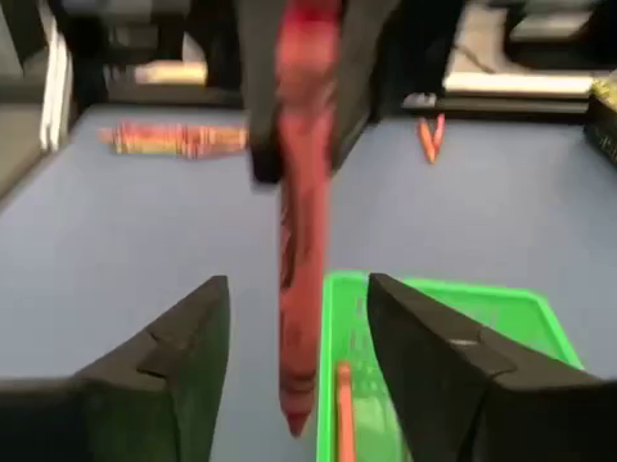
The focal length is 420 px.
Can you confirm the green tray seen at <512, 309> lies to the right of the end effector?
yes
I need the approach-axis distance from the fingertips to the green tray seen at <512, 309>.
9.4 centimetres
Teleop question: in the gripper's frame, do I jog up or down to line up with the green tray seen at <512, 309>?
down
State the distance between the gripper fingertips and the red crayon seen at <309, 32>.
6.3 centimetres
